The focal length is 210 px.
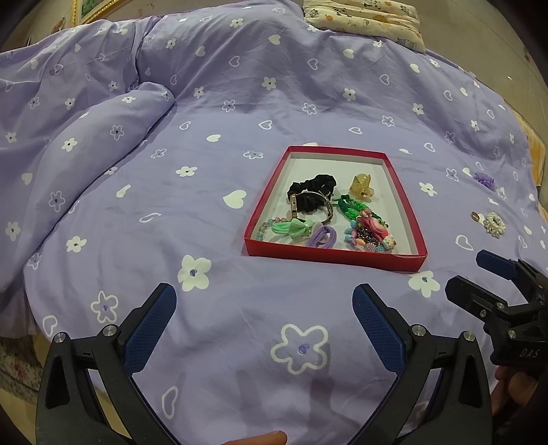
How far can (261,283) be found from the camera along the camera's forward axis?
201mm

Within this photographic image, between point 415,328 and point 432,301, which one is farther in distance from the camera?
point 432,301

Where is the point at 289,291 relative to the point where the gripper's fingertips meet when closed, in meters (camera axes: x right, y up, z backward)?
(0.023, -0.025, -0.053)

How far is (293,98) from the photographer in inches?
20.80

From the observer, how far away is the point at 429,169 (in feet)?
1.211

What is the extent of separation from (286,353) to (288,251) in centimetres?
11.1

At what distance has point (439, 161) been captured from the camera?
0.398 m

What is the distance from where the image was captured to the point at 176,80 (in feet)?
1.862

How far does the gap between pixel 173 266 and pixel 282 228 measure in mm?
135

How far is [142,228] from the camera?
269 millimetres

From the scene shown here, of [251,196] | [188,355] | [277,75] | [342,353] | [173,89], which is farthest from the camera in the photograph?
[173,89]

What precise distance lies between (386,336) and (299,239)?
174 mm

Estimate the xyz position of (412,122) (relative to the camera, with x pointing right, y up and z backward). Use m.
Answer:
(0.465, 0.323, -0.485)

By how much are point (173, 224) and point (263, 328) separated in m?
0.193

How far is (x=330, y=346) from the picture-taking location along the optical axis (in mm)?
133

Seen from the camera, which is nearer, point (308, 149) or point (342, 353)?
point (342, 353)

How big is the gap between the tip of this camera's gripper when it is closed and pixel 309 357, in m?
0.070

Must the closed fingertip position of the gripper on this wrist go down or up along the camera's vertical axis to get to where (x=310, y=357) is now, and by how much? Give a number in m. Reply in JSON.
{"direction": "down", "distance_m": 0.062}

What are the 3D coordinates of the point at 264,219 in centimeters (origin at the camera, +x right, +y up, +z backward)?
(0.0, 0.8, -29.4)

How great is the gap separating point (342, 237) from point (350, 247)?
0.063ft

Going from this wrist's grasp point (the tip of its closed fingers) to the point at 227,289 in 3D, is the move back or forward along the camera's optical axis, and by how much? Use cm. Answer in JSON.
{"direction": "forward", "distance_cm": 7.1}

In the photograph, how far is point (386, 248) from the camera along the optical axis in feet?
0.696

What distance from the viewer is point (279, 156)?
1.396ft

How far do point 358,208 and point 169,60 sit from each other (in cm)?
76.7

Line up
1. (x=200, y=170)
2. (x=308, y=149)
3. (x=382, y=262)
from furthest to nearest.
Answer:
(x=308, y=149), (x=200, y=170), (x=382, y=262)

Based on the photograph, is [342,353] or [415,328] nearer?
[415,328]

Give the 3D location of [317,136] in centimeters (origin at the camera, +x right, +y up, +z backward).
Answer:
(13.4, 22.4, -48.7)
